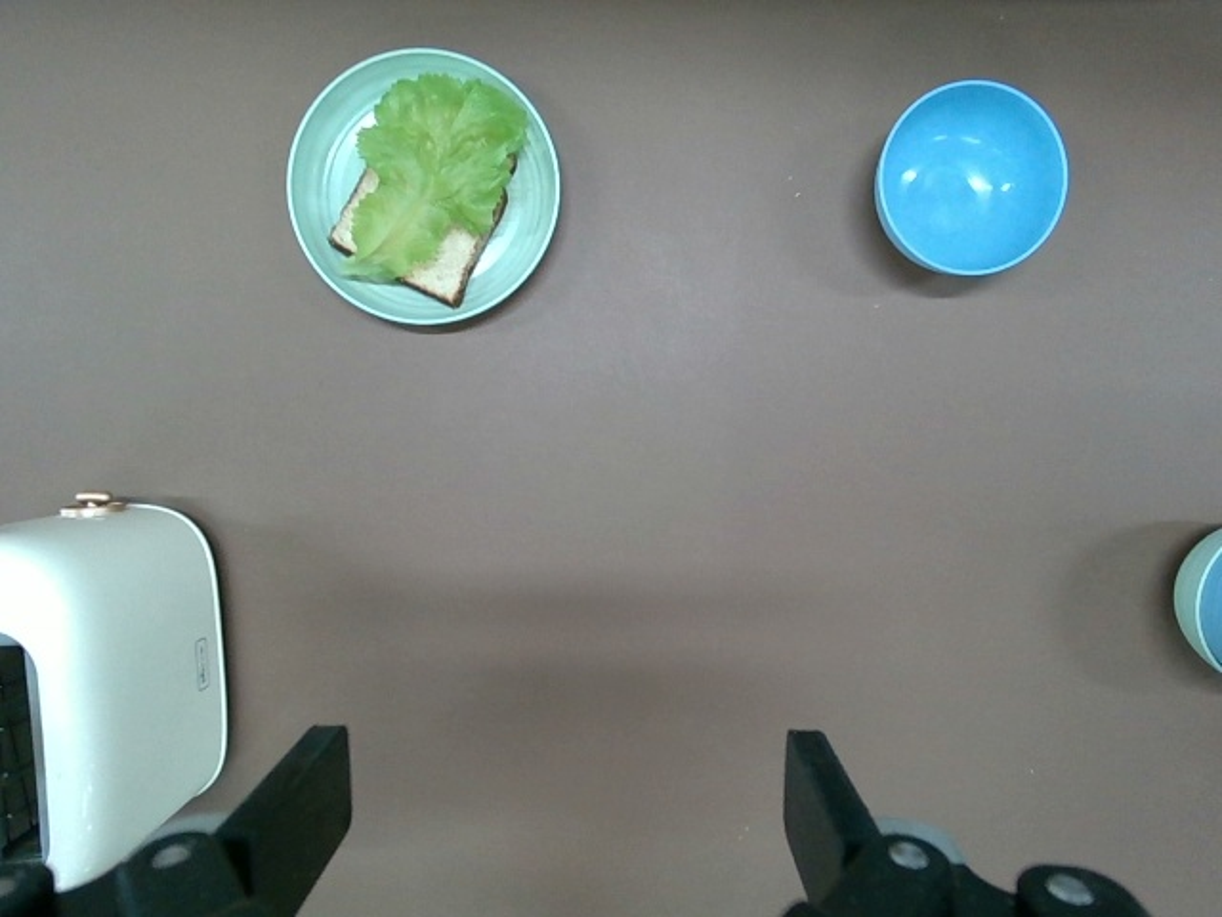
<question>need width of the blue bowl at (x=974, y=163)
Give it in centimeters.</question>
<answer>12.9</answer>
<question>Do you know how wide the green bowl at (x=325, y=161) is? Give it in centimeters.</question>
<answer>19.8</answer>
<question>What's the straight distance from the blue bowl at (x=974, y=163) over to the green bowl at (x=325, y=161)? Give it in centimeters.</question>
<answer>48.3</answer>
